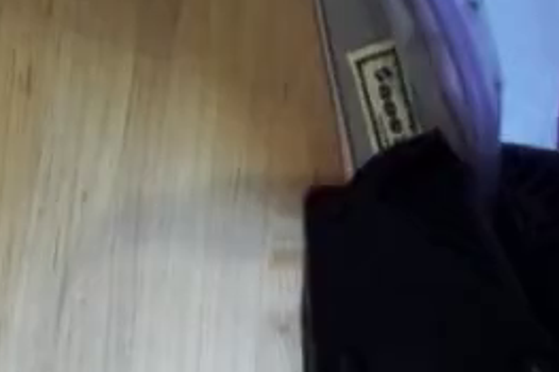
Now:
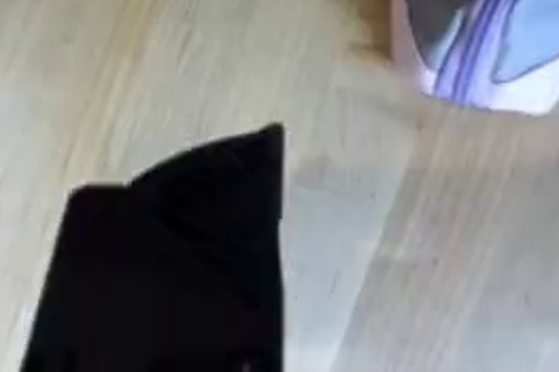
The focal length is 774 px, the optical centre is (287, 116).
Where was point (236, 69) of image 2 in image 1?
[137, 318]
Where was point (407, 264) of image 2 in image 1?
out of view
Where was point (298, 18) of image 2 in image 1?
[202, 233]
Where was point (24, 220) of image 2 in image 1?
out of view
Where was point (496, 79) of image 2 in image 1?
moved
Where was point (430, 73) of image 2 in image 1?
moved
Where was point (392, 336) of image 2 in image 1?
out of view
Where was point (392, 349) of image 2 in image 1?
out of view
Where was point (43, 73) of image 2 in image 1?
out of view
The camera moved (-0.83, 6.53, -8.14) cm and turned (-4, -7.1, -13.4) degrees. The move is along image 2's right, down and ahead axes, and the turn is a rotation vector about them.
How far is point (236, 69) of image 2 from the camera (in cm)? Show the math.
Match in image 1: (137, 318)
Lens distortion: small
Corrected for the turn = (137, 318) rotated by (4, 7.1, 13.4) degrees = (200, 231)
Parallax in y = 231 - 69 = 162 px
Pixels from centre = 231 - 116 = 115 px
Depth = (focal length * move down - pixels from centre * move ahead) / parallax = (774 * 6.53 - 115 * (-8.14)) / 162 = (5054.22 - (-936.1)) / 162 = 5990.32 / 162 = 37.0 cm
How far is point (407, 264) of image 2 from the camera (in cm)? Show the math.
Match in image 1: out of view, so can't triangulate
Depth ≈ 34.1 cm
